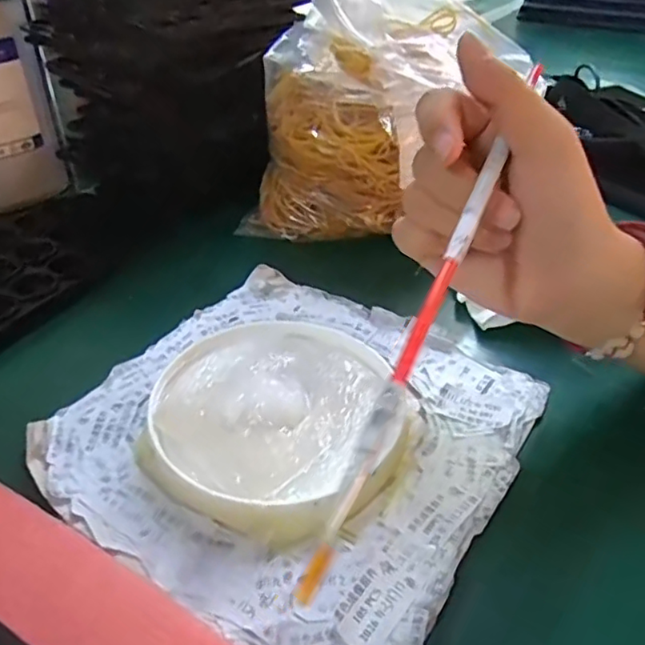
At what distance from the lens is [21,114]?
17.13 inches

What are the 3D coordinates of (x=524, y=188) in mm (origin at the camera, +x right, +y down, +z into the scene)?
(82, -55, 239)

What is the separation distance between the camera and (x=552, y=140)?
233 millimetres

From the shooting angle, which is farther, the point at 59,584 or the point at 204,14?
the point at 204,14

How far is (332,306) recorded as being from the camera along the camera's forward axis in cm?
36.5

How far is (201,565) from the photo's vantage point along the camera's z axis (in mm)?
230

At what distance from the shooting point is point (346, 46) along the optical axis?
395 millimetres

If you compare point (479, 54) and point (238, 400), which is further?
point (238, 400)

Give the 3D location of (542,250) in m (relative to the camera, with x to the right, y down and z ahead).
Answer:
(0.093, -0.031, 0.248)

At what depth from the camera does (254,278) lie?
0.376 metres

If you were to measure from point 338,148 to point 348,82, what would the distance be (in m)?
0.045

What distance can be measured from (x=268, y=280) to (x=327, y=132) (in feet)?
0.347

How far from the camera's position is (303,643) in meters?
0.205

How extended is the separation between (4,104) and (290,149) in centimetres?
21.3

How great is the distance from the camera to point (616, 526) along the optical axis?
256 millimetres

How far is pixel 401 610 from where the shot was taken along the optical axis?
0.709 feet

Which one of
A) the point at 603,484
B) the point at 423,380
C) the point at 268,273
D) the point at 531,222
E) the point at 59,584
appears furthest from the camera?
the point at 268,273

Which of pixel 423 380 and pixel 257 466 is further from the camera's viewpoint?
pixel 423 380

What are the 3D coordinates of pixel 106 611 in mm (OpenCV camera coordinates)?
(-77, 103, 208)

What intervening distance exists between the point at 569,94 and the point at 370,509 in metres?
0.472

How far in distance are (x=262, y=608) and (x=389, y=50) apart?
0.318 metres

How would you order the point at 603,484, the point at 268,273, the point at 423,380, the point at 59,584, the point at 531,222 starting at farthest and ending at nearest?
the point at 268,273, the point at 423,380, the point at 603,484, the point at 531,222, the point at 59,584

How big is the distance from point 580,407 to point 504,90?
0.169 m
